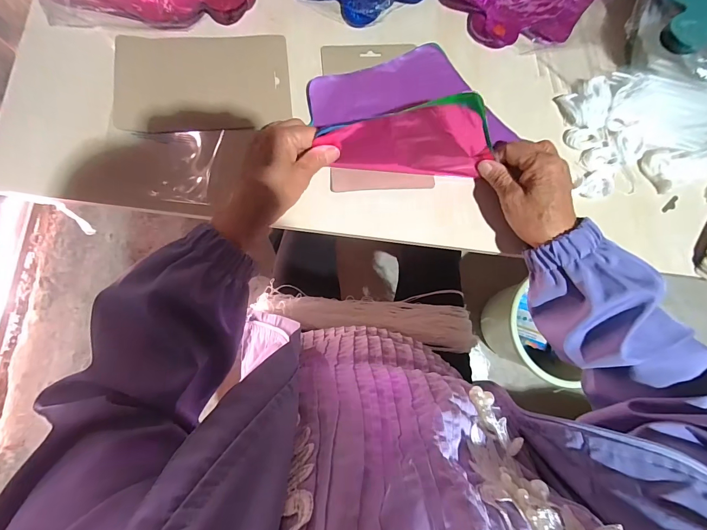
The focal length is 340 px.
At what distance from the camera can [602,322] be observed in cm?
31.7

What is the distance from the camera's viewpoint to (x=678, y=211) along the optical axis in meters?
0.406

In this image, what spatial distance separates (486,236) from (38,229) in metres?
1.453

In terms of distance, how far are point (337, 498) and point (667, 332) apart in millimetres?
318

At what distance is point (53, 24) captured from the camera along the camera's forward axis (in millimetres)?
376

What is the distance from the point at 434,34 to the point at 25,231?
139.9 cm

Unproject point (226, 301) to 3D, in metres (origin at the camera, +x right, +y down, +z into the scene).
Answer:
(-0.114, 0.032, 0.308)

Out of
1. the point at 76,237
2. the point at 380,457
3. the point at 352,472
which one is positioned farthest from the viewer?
the point at 76,237

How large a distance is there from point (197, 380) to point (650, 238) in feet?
1.693

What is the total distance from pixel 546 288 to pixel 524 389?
91.2 centimetres

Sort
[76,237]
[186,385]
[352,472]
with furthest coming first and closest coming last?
[76,237] > [186,385] > [352,472]

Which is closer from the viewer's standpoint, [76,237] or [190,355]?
[190,355]

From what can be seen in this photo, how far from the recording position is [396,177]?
390mm

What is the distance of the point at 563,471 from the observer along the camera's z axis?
26.0 cm

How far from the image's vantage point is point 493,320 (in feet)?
3.648

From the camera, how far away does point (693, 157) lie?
389mm

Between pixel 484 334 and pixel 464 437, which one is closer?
pixel 464 437

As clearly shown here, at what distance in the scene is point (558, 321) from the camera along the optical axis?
1.163 ft

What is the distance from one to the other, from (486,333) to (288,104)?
101.2 cm

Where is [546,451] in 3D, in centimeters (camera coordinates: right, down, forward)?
(16.0, 15.4, 28.3)

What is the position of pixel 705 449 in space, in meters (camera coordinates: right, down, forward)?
(0.271, 0.142, 0.264)

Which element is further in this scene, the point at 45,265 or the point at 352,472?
the point at 45,265

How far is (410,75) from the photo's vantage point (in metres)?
0.406
